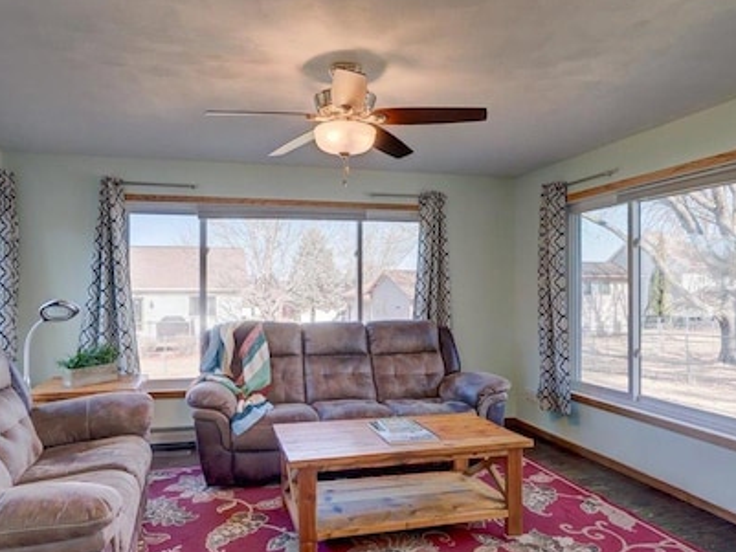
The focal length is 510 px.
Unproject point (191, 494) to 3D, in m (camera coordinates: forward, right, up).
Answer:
(3.22, -1.15, -1.42)

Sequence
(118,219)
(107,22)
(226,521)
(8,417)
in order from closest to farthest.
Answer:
(107,22), (8,417), (226,521), (118,219)

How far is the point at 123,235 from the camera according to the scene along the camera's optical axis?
398 centimetres

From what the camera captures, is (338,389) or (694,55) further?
(338,389)

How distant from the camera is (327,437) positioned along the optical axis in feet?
9.17

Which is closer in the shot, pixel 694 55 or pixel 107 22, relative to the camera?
pixel 107 22

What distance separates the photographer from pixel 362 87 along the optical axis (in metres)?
2.30

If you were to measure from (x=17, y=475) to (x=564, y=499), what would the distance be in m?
3.06

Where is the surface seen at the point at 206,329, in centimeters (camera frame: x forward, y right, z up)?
(435, -142, -47)

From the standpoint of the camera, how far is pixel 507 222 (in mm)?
5149

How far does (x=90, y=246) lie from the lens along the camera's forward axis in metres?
4.07

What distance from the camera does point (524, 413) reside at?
16.3 ft

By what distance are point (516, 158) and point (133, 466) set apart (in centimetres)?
365

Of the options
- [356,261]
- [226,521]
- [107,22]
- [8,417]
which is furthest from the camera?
[356,261]

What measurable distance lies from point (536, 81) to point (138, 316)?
11.5 ft

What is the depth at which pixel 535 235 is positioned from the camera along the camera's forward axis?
15.7 feet

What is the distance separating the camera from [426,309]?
4713mm

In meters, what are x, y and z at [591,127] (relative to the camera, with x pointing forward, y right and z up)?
(3.57, 1.50, 1.00)

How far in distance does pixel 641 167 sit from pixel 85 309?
171 inches

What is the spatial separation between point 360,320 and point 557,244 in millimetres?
1821

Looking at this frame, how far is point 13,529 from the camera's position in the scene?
1431mm

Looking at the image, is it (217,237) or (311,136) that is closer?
(311,136)

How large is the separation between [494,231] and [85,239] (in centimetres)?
374
